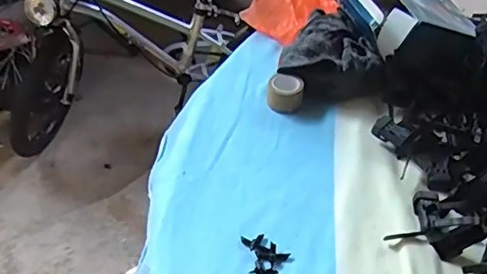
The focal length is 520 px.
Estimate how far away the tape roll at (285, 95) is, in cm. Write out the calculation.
Opposite edges: (285, 74), (285, 113)
Physical span ≈ 4.1 cm
Apparent span = 113 - 74 = 39 px
Depth = focal length * physical span / apparent span = 520 * 4.1 / 39 = 54.7 cm
